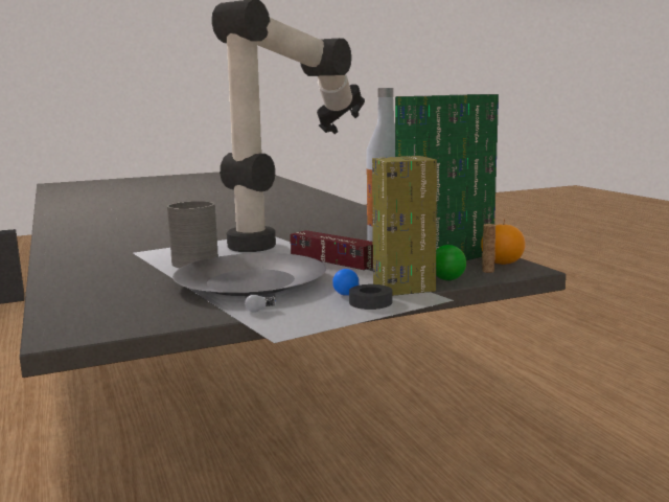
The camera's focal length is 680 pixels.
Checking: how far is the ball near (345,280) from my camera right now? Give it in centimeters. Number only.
99.5
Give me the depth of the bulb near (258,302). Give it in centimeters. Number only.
94.1
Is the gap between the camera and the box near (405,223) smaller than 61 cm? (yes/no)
No.
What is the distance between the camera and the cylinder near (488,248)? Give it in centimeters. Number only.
111.3
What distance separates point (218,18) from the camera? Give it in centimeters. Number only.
123.9
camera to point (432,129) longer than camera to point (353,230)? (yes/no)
No.
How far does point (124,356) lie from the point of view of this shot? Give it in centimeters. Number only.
86.3
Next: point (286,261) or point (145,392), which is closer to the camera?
point (286,261)
